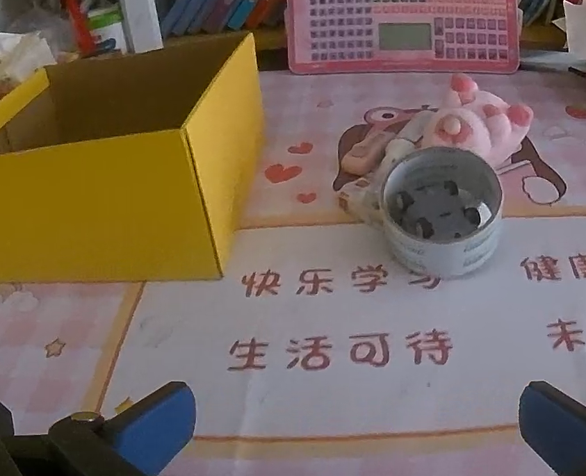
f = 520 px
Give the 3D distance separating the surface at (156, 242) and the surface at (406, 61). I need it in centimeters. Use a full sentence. The distance of the surface at (156, 242) from the surface at (406, 61) is about 45.8 cm.
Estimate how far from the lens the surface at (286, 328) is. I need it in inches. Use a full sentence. The surface at (286, 328) is at a depth of 12.7 in.
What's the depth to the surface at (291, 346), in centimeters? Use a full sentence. The surface at (291, 346) sits 31.1 cm from the camera.
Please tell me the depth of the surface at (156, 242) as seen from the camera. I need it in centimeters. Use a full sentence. The camera is separated from the surface at (156, 242) by 35.2 cm.
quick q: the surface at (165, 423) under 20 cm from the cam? Yes
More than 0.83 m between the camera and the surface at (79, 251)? No
